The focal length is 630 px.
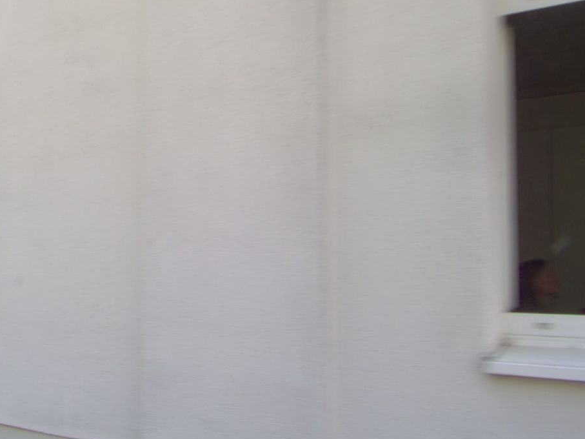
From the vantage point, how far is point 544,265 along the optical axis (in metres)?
3.86

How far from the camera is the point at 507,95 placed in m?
2.81

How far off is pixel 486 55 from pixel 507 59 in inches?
17.7

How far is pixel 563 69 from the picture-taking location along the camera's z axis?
20.4ft

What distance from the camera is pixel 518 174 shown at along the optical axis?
2.78 m

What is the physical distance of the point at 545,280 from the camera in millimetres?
4011

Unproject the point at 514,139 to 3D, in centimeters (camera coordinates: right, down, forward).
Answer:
(87, -30, 268)

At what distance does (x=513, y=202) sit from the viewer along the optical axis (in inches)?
109

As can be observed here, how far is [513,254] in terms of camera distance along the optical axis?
9.11 feet

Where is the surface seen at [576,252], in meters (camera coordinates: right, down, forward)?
(2.77, 0.33, 6.64)

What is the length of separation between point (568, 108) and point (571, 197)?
3.44 ft

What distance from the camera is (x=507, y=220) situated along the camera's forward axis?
2738mm

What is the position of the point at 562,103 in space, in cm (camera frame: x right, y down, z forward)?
(283, -117, 719)

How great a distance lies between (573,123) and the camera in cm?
712
